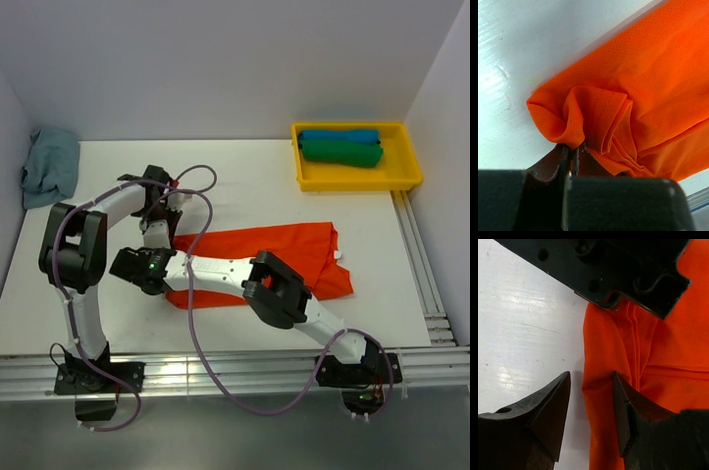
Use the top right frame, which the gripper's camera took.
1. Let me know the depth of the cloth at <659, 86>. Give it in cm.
Approx. 14.3 cm
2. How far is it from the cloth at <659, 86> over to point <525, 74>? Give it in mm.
Approx. 96 mm
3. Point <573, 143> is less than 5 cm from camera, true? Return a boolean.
False
